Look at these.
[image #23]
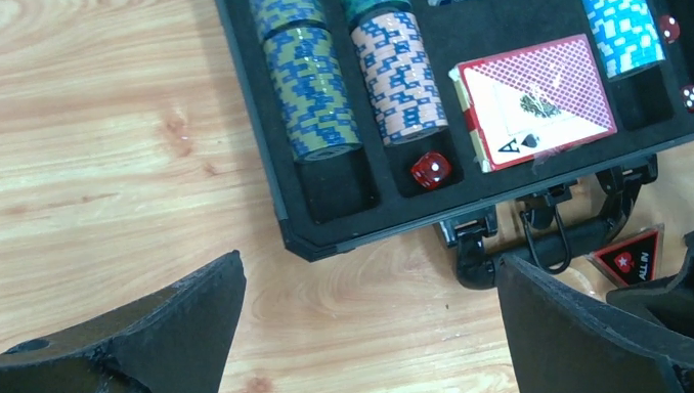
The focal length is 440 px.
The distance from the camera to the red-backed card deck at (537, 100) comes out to 26.0 cm.
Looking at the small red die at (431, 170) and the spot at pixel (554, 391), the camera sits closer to the spot at pixel (554, 391).
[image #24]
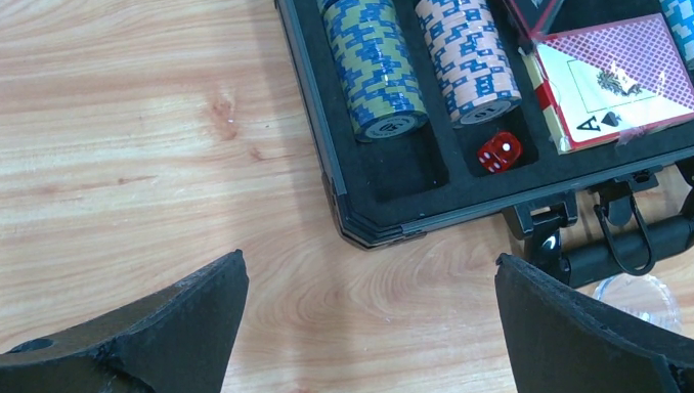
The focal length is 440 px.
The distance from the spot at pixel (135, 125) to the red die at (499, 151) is 20.8 cm.
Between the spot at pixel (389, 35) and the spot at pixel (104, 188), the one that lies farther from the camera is the spot at pixel (104, 188).
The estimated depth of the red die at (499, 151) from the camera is 23.2 cm.
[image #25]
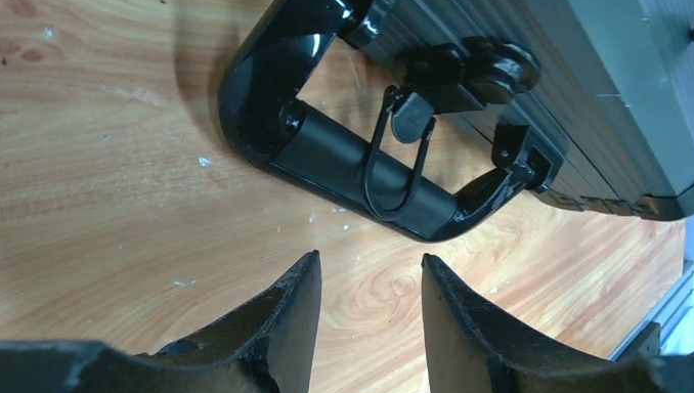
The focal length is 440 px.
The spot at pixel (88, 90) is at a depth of 12.5 cm.
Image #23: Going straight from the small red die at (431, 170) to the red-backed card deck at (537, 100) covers 7.7 cm.
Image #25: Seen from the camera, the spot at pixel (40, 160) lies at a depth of 11.9 cm.
